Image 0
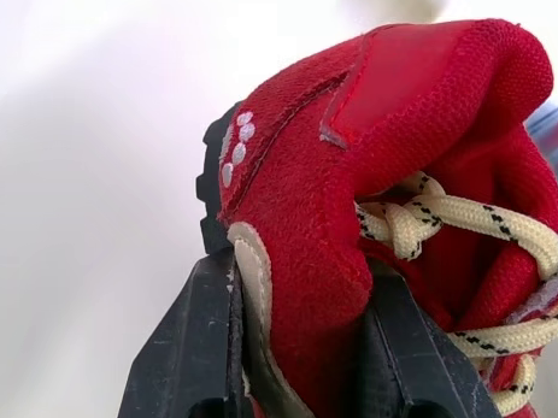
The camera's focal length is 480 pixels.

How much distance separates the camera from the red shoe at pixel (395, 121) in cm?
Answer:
Around 6.9 centimeters.
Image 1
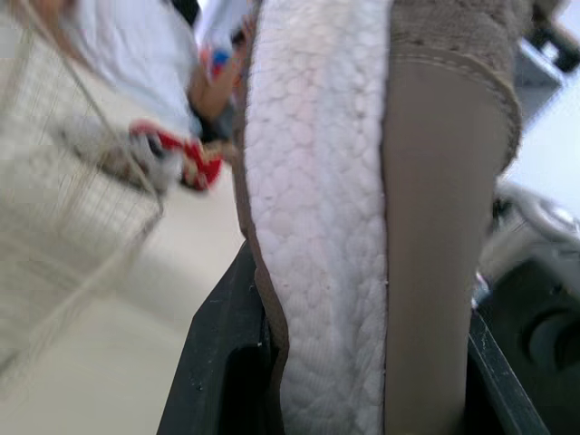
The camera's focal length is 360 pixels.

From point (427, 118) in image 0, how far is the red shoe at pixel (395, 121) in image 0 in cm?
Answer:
Around 0.4 centimeters.
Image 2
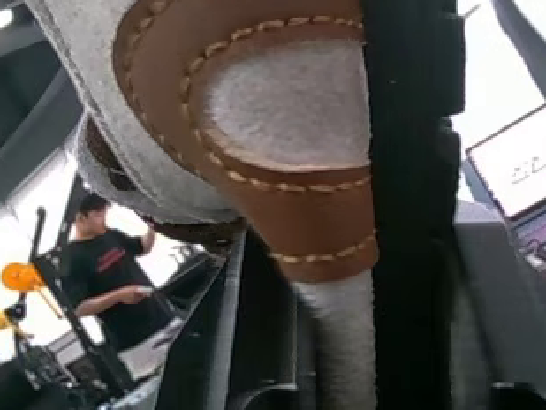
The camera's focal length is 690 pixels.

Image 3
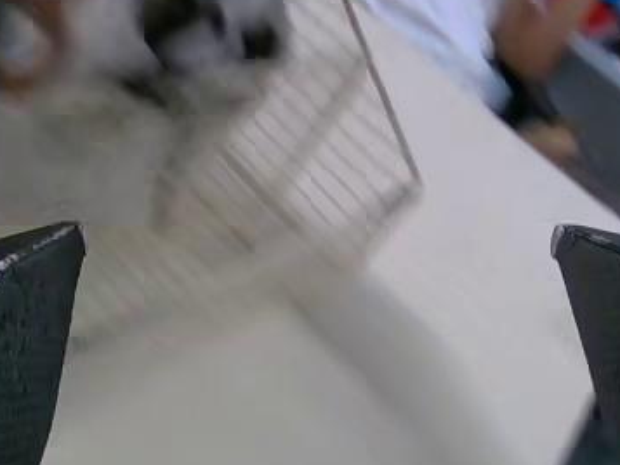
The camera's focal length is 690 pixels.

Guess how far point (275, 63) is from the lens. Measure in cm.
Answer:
Around 28.5 centimeters.
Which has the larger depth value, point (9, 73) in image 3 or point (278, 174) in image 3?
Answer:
Point (278, 174) in image 3.
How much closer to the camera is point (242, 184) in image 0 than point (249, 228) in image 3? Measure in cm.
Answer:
34.7 centimeters.
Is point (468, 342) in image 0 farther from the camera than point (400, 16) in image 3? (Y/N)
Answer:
N.
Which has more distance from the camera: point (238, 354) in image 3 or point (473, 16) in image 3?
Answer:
Point (473, 16) in image 3.
